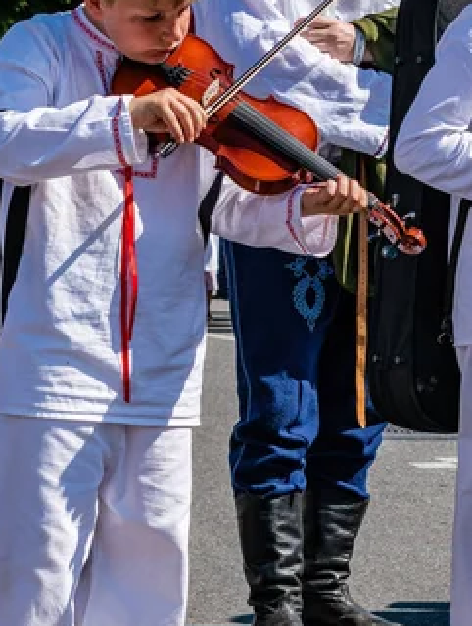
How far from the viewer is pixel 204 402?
12.7 metres

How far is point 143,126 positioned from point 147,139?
6 centimetres

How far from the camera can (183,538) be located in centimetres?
467

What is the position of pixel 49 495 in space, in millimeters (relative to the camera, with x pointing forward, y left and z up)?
(4507, 352, -347)

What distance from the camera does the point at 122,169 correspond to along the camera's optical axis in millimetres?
4540

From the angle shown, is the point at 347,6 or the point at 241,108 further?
the point at 347,6

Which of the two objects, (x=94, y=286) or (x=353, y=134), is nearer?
(x=94, y=286)

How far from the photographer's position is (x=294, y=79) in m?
5.74

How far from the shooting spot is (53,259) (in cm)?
455

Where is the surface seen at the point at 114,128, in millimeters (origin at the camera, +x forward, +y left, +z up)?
(4356, 223, 340)

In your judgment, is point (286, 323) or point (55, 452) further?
point (286, 323)

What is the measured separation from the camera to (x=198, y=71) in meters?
4.58

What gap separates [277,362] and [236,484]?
33 centimetres

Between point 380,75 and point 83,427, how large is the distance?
170cm

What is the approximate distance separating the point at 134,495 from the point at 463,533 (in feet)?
2.92

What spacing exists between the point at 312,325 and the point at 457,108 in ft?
3.67

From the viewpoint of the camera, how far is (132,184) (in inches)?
182

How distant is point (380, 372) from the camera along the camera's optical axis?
537 centimetres

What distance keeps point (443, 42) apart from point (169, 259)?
2.86 ft

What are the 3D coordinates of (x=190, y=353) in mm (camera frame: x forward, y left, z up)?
(4671, 89, -79)

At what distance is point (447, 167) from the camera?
4.99 meters
